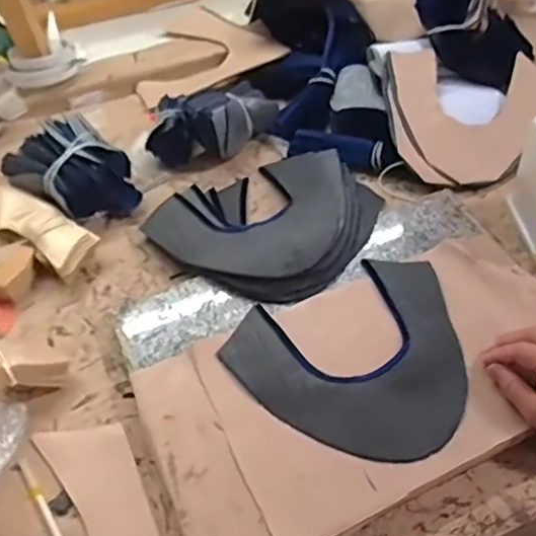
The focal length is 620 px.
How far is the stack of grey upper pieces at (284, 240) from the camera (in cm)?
68.7
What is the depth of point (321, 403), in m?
0.561
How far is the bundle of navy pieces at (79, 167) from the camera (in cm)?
70.6
